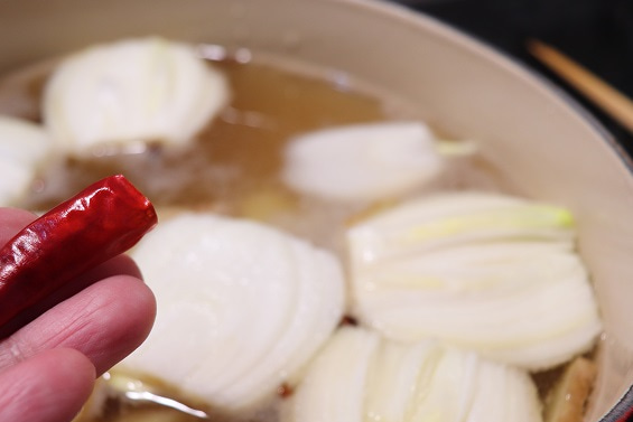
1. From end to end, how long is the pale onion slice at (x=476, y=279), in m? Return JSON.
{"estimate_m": 0.068}
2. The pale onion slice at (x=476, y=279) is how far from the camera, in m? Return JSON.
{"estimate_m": 0.266}
